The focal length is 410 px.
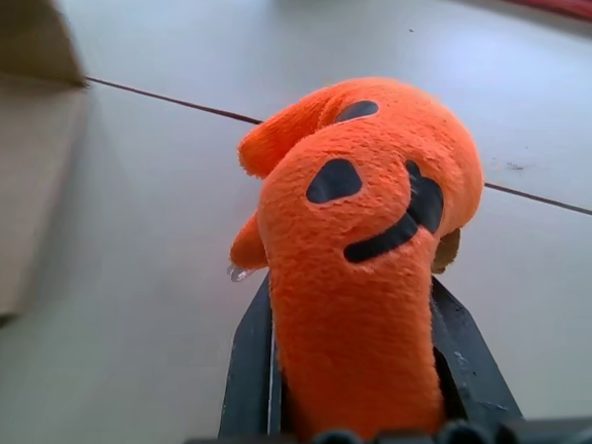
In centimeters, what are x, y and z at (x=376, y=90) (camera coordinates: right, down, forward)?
(1.8, -3.0, 9.1)

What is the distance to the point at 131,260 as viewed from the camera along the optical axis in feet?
0.45

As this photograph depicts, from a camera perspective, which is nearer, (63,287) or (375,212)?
(375,212)

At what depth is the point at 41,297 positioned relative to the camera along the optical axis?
12.7 centimetres

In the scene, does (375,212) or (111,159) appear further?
(111,159)

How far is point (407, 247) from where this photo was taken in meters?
0.06

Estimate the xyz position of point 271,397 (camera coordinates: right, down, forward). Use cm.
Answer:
(-0.4, 2.7, 6.4)

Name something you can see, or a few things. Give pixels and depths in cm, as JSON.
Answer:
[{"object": "orange plush toy", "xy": [367, 239], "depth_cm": 6.2}]

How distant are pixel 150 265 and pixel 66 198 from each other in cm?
4.7

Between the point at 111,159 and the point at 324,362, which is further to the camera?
the point at 111,159

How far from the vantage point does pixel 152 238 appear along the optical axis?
14.3cm

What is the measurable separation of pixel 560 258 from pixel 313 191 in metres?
0.12

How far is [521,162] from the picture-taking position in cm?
18.1

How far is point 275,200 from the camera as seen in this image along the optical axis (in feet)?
0.23

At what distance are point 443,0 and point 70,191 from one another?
0.27 meters

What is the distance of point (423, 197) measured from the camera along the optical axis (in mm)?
67

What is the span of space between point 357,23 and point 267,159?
0.18 meters

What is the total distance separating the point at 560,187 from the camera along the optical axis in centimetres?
17.2
